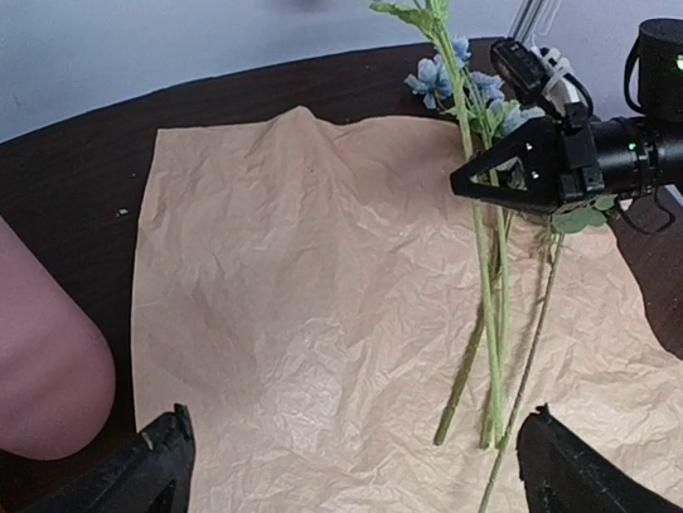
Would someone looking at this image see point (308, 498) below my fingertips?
yes

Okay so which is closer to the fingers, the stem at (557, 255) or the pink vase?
pink vase

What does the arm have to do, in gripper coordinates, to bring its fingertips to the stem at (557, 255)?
right 219 mm, down 125 mm and forward 312 mm

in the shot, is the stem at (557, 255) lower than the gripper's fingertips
no

